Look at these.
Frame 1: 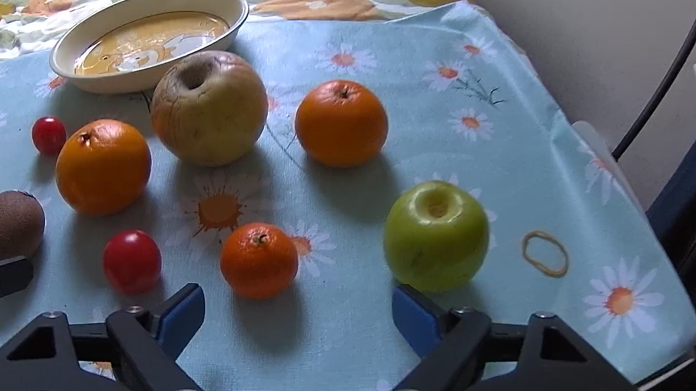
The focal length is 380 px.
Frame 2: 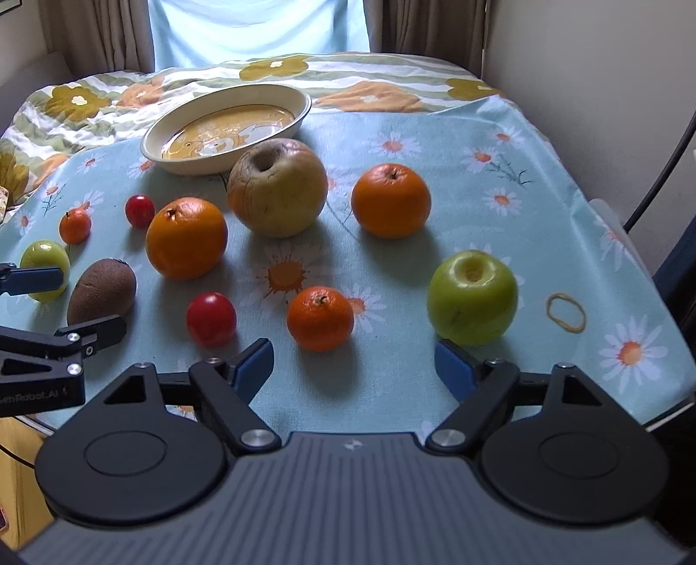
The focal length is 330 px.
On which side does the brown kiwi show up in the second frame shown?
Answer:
Left.
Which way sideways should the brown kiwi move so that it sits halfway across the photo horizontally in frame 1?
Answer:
Right.
